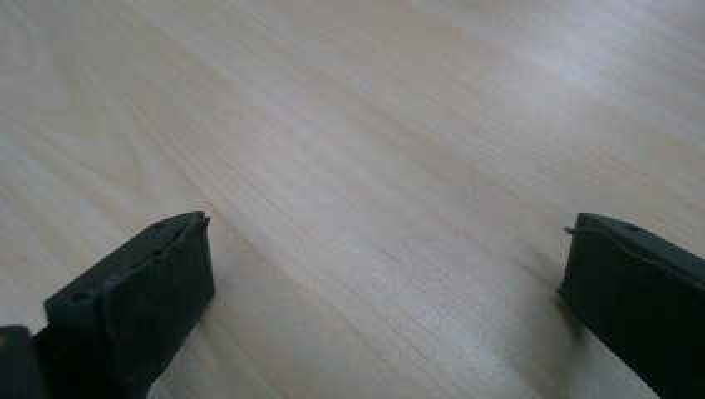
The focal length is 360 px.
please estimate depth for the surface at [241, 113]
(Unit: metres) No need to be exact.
0.13 metres

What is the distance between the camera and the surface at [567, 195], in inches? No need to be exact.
4 inches

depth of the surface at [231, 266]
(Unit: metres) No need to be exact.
0.10 metres

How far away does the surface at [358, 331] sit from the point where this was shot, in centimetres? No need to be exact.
9 centimetres

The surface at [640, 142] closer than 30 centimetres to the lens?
yes

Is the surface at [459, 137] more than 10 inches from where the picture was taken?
no

